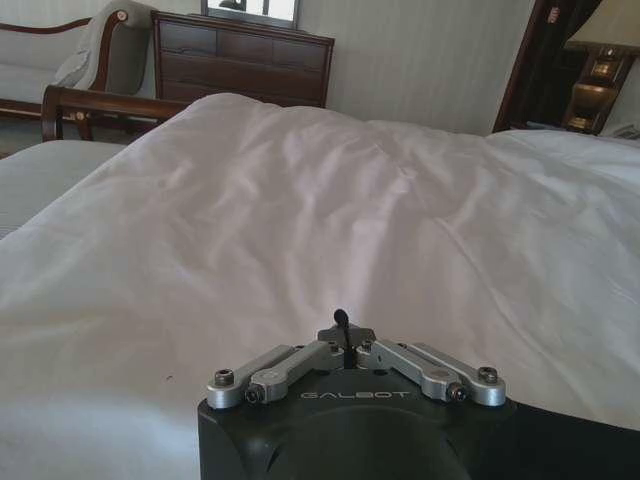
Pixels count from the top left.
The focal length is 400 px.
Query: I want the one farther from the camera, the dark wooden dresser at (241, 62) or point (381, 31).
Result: point (381, 31)
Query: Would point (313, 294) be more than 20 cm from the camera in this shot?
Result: yes
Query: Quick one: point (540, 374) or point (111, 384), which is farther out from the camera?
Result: point (540, 374)
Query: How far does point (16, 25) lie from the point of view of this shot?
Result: 272 cm
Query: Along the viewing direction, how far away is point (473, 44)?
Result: 312 cm
